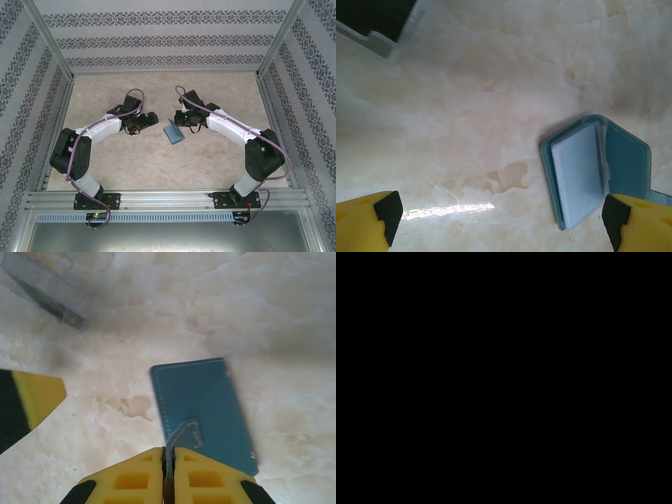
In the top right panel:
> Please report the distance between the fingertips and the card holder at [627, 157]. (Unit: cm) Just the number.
14.3
